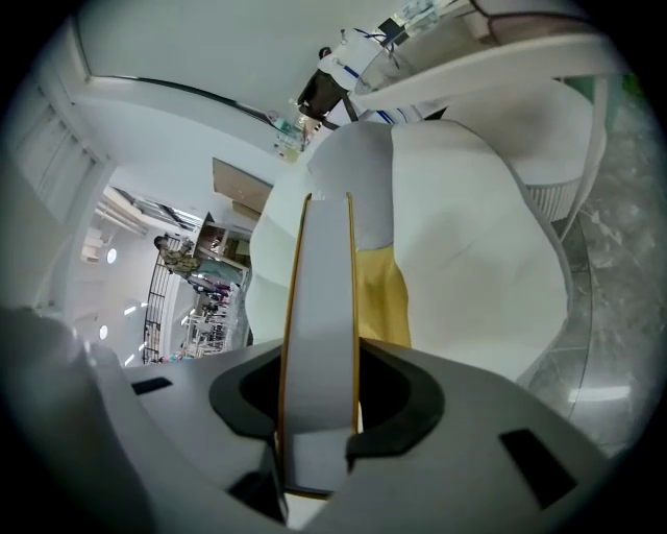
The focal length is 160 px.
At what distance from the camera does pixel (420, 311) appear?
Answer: About 19.9 centimetres.
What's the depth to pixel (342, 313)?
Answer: About 8.2 centimetres.
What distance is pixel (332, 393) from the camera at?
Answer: About 6.5 centimetres.
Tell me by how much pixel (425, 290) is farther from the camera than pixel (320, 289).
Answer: About 10.5 centimetres.
